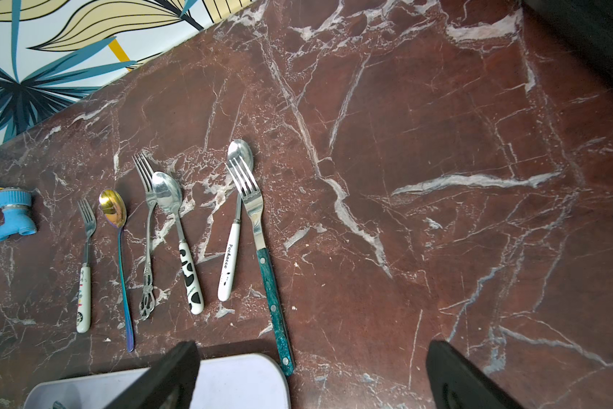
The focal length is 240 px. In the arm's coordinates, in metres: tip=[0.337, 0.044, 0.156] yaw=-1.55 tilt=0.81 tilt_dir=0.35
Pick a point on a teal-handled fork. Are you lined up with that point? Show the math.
Teal-handled fork: at (244, 180)
Going straight down, the gripper lands at: (360, 318)
Gap right in the picture: about -0.127 m
Gap up in the picture: about 0.139 m
Picture right, in the arm's axes = (cos(yaw), sin(yaw)) = (cos(-1.55), sin(-1.55)) = (0.021, -1.000)
Picture up, in the arm's axes = (-sin(yaw), cos(yaw)) = (1.000, 0.021)
Move = gap right * picture right + gap up * picture up = -0.127 * (0.021, -1.000) + 0.139 * (1.000, 0.021) = (0.136, 0.130) m
New position = tip + move = (0.337, 0.044) + (0.136, 0.130) = (0.473, 0.174) m
Length of the move = sqrt(0.136^2 + 0.130^2) = 0.188 m
Lined up (within 0.02 m)? 0.188 >= 0.02, so no
